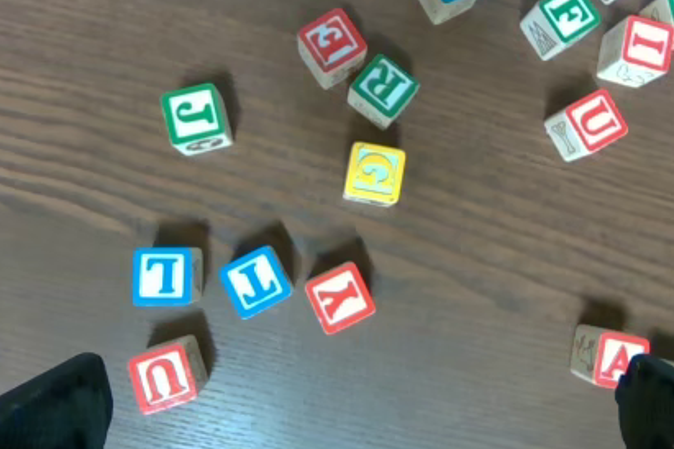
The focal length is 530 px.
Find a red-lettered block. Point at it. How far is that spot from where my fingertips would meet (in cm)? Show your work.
Where the fingertips would meet: pixel (354, 386), depth ≈ 9.5 cm
Red-lettered block: pixel (340, 295), depth ≈ 28.6 cm
Forward = object depth - fingertip depth = 28.6 - 9.5 = 19.1 cm
Right of the fingertips ≈ -1.0 cm
Down from the fingertips ≈ 1.8 cm
Straight-line distance = √(forward² + right² + down²) = √(19.1² + (-1.0)² + 1.8²) = 19.2 cm
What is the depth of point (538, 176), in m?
0.333
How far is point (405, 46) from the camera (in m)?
0.334
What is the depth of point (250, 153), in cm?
32.0
